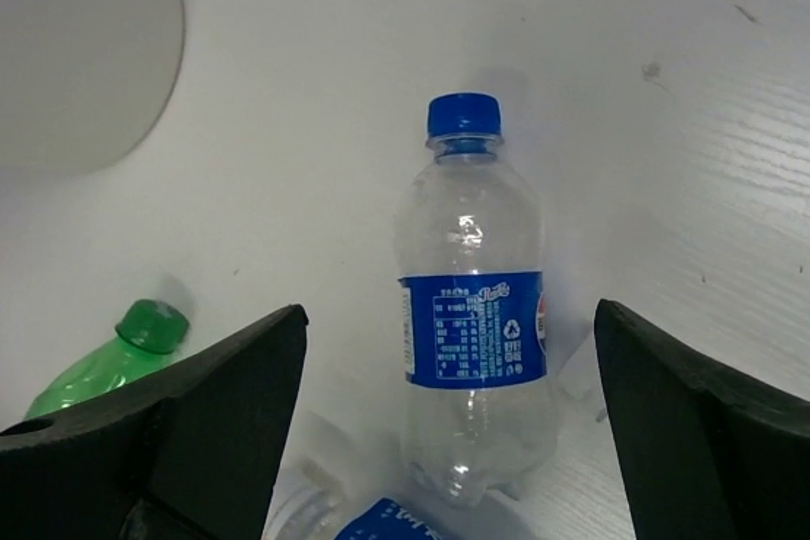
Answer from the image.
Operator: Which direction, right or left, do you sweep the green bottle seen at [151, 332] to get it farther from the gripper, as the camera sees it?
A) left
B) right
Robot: A
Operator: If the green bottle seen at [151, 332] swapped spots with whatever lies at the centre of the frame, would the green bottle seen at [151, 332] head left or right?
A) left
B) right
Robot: B
